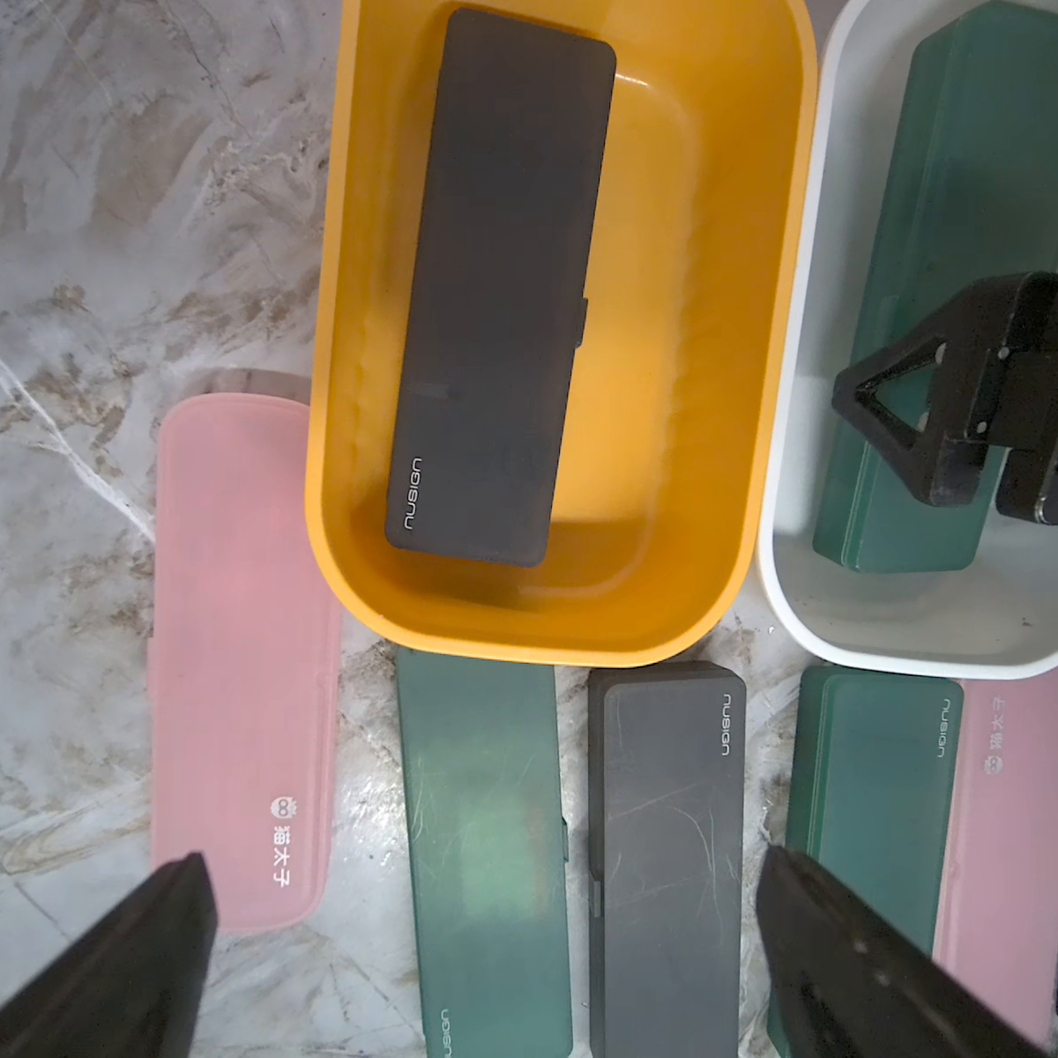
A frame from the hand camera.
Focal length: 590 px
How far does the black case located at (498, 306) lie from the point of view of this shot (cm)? 23.3 centimetres
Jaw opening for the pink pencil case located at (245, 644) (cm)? 7.7 centimetres
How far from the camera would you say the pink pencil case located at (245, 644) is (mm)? 252 millimetres
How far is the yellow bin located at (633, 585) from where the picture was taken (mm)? 266 millimetres
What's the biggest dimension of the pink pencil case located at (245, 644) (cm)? 21.5 centimetres
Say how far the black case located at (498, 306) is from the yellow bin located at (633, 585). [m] 0.126 metres
